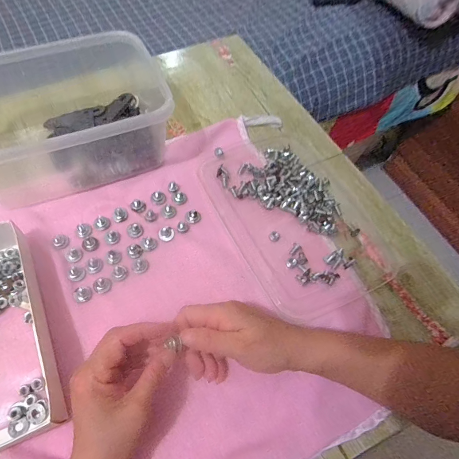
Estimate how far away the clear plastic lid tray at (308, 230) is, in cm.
36.2
